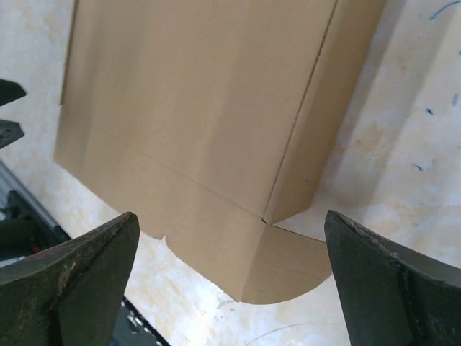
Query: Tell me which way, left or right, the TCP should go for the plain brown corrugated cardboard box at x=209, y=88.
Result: Left.
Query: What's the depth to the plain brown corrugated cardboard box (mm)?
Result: About 200 mm.
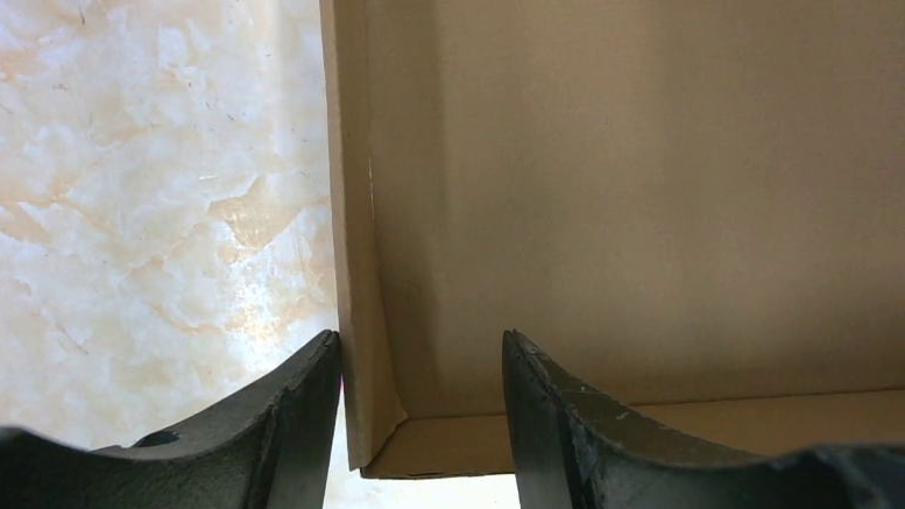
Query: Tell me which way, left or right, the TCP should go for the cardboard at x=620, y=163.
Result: Right.
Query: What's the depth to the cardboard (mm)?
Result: About 208 mm.
